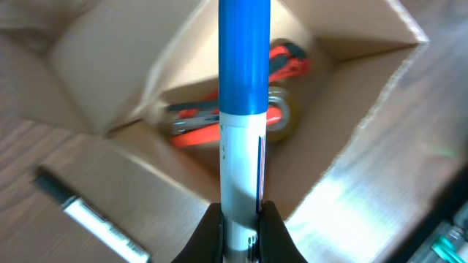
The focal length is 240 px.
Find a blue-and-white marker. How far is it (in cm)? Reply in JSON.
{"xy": [244, 14], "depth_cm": 6.2}
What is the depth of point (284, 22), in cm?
24.8
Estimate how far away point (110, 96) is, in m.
0.152
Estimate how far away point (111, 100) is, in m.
0.150
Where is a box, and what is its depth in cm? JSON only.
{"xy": [130, 62], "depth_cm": 15.1}
